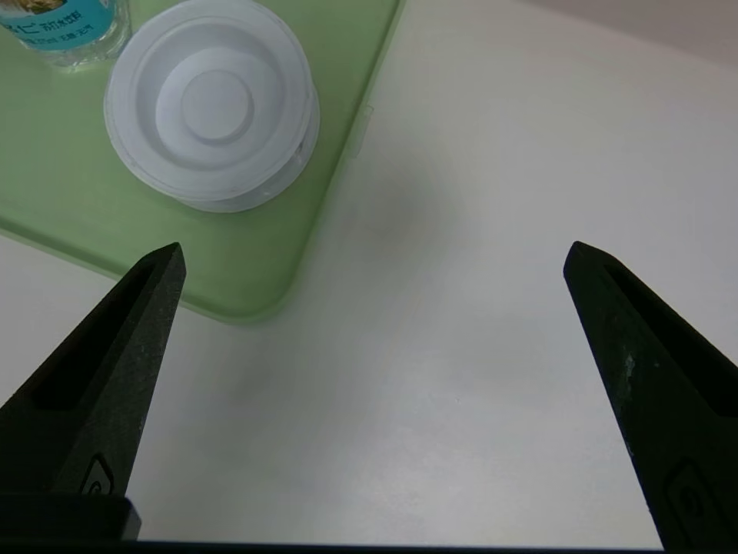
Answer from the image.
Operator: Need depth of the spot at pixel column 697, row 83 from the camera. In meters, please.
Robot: 0.285 m
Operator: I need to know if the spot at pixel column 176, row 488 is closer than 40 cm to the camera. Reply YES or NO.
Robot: YES
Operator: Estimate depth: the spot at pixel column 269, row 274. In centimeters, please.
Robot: 27.1 cm
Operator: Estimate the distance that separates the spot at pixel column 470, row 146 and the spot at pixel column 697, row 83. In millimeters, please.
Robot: 128 mm
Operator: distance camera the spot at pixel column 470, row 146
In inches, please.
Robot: 11.0 in
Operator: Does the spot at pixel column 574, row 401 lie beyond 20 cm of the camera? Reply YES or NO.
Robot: YES
